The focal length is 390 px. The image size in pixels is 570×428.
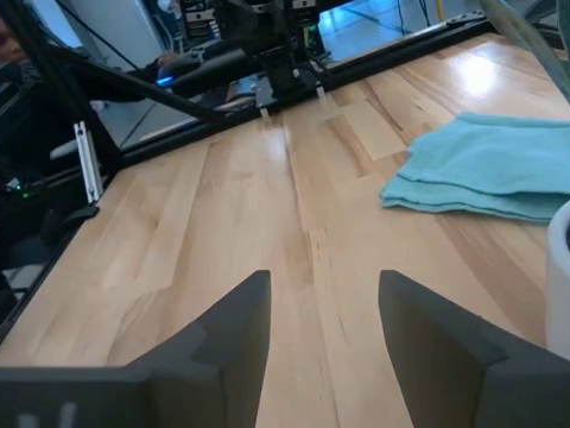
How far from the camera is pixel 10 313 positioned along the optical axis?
43.8 cm

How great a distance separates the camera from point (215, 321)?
73 millimetres

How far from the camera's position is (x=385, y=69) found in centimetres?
68.4

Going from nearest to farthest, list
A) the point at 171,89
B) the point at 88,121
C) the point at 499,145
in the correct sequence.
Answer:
the point at 499,145
the point at 88,121
the point at 171,89

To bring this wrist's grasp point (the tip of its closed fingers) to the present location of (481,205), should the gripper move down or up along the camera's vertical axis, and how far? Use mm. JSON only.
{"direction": "up", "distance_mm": 26}

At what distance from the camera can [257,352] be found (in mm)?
82

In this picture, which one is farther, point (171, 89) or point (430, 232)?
point (171, 89)

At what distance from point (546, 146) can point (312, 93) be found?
437 millimetres

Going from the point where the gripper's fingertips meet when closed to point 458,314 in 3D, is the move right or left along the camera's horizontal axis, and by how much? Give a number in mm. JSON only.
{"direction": "right", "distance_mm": 22}

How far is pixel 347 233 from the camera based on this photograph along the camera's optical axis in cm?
34.6

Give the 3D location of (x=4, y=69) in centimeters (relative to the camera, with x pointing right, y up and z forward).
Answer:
(-59.5, 30.6, 82.1)

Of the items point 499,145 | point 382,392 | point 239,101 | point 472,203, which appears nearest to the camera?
point 382,392

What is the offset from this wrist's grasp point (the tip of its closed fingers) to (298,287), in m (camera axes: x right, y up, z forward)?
(-0.002, -0.040, 0.204)

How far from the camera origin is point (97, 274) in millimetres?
450

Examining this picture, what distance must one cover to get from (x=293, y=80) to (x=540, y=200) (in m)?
0.499

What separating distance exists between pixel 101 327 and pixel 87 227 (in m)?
0.261

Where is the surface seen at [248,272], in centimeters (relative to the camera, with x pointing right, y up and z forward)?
(-3.3, -5.4, 35.1)

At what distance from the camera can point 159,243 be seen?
1.498 ft

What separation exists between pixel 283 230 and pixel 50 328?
257 mm

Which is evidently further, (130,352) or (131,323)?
(131,323)

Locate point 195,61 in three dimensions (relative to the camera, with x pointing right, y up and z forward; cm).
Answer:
(-23.8, 40.7, 102.9)

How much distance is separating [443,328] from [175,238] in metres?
0.414

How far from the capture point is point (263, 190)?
47.3 centimetres

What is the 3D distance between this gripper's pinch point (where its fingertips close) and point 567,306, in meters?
0.126

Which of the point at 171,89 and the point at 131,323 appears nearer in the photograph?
the point at 131,323

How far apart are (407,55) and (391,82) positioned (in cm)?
10.0

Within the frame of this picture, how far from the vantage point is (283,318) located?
29.2 centimetres
